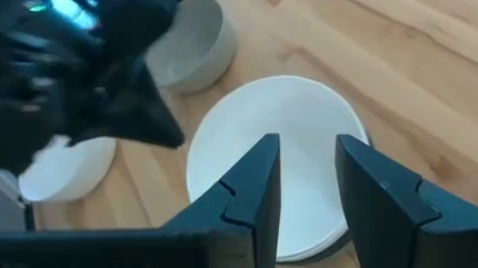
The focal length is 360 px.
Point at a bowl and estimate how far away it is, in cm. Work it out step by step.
Position in the image: (190, 56)
Edge pixels: (167, 89), (222, 8)
Size in pixels = √((222 − 167)² + (89 − 8)²) = 98 px
Actual size ≈ 14.7 cm
Distance = focal length × actual size / size in pixels = 360 × 14.7 / 98 = 54.0 cm
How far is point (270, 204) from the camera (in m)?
0.073
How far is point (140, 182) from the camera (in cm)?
52.0
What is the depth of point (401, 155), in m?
0.371
